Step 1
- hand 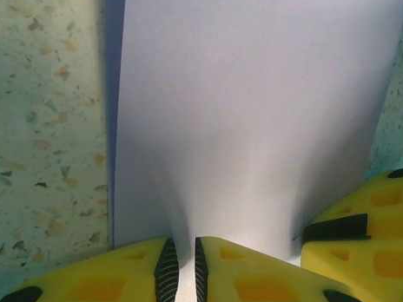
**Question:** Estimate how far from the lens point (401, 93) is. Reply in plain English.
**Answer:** It's roughly 140mm from the lens.

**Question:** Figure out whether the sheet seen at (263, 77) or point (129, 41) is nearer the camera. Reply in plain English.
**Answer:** That's point (129, 41).

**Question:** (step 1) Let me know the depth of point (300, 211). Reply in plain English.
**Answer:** Approximately 122mm.

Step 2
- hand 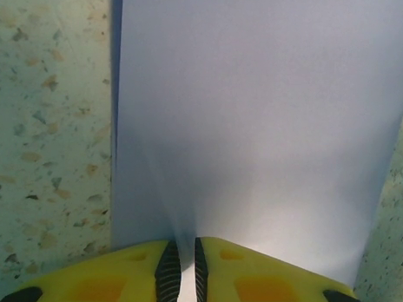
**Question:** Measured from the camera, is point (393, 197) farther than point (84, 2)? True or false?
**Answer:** true

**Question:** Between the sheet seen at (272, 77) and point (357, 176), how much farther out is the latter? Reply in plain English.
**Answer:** Looks like 36mm.

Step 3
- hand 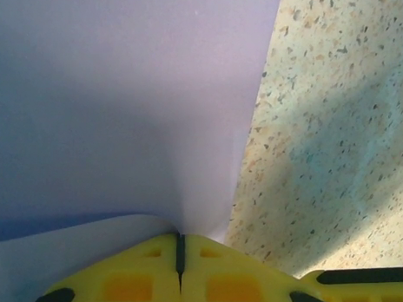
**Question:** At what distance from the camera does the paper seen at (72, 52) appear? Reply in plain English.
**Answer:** It's about 61mm away.

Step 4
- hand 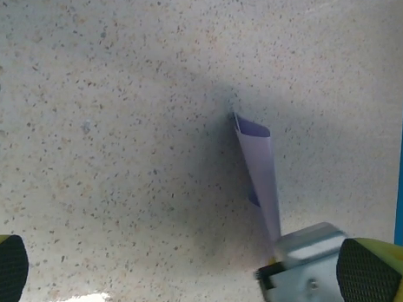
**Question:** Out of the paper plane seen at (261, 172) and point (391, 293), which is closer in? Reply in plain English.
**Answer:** Point (391, 293) sits closer.

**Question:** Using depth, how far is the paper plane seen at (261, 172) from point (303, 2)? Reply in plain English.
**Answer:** They're about 246mm apart.

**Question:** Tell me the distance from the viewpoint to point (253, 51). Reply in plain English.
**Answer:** Approximately 366mm.

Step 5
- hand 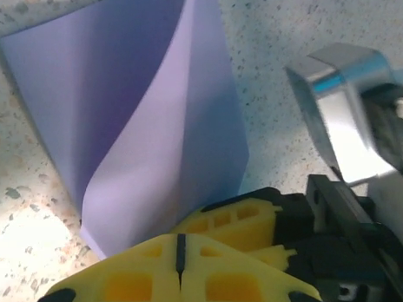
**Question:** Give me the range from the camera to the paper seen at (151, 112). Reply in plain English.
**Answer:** Looks like 137mm.

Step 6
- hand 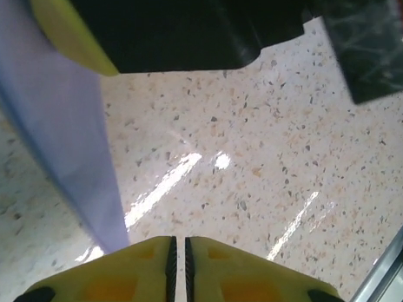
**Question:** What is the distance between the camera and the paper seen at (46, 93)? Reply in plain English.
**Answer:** The paper seen at (46, 93) sits about 112mm away.

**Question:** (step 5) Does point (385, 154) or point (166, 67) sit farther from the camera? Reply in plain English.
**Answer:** Point (166, 67), it's more distant.

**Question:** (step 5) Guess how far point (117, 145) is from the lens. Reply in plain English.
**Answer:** 128mm from the camera.

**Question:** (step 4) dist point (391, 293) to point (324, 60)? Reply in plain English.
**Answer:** About 445mm.

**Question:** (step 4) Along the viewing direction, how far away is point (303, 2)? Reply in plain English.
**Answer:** Roughly 429mm from the viewpoint.

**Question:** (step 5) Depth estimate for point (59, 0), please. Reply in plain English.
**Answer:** The depth is 102mm.

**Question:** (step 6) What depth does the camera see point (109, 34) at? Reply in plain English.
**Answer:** That's 78mm.

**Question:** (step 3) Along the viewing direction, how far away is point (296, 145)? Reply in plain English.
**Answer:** 117mm.

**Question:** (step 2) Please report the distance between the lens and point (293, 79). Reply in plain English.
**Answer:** Looks like 100mm.

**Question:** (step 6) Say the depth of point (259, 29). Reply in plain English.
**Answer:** About 76mm.

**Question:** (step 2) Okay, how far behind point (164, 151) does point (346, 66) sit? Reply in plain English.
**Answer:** Estimated 30mm.

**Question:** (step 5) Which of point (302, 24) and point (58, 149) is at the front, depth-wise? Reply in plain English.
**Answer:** Point (58, 149) is in front.

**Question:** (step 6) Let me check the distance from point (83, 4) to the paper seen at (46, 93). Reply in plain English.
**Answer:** roughly 48mm

